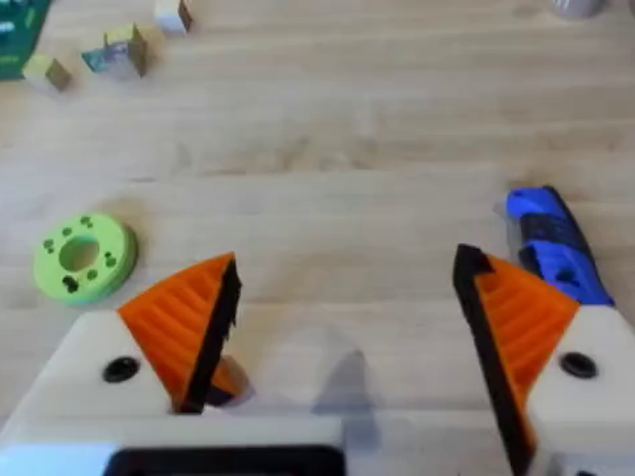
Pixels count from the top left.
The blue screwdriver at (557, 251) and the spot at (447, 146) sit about 15.0 centimetres from each other.
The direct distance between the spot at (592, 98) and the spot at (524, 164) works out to 10.7 centimetres.
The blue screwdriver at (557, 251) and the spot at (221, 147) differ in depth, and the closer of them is the blue screwdriver at (557, 251).
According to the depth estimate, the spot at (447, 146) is 46.5 centimetres from the camera.
